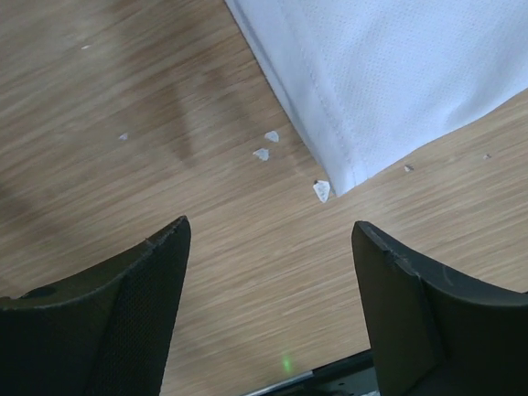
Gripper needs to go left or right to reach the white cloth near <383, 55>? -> right
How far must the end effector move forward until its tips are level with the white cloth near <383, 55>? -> roughly 0.049 m
